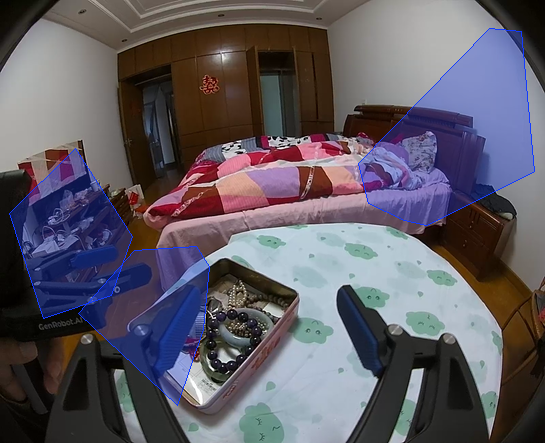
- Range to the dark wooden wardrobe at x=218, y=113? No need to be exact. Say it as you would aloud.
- nine feet
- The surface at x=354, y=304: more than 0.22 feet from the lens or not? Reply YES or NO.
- YES
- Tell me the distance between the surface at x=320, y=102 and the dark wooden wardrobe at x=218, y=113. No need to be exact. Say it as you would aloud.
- six feet
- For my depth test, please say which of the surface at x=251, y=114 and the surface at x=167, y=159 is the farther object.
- the surface at x=167, y=159
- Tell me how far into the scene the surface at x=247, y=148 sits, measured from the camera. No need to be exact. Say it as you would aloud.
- six feet
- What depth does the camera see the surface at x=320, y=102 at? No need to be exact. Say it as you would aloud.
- ten feet
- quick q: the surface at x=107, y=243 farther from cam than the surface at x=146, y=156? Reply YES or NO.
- NO
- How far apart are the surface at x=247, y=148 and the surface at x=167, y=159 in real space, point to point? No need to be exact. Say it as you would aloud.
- eleven feet
